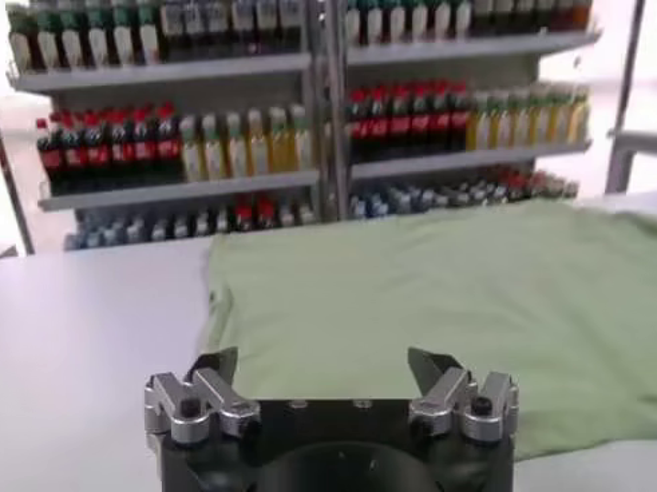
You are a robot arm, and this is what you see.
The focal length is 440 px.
<question>What's the z-distance of the point at (238, 30) from the camera?</question>
<answer>Estimated at 1.191 m.</answer>
<question>Which is nearer to us in this shot, the point at (254, 27) or the point at (509, 276)?</question>
<answer>The point at (509, 276) is nearer.</answer>
<question>Please report the distance between the lens and the point at (497, 67).</question>
<answer>Roughly 1.428 m from the viewpoint.</answer>
<question>Tell me the distance from the viewpoint to the point at (119, 197).</question>
<answer>1.161 m from the camera.</answer>
<question>At what distance from the camera does the point at (238, 104) appear?</question>
<answer>That's 1.305 m.</answer>
<question>How far off is the point at (376, 20) from whoever took this picture?</question>
<answer>The point at (376, 20) sits about 1.243 m away.</answer>
<question>What is the distance between the point at (254, 27) and the point at (376, 20), measured point to point?</question>
<answer>I'd say 0.341 m.</answer>
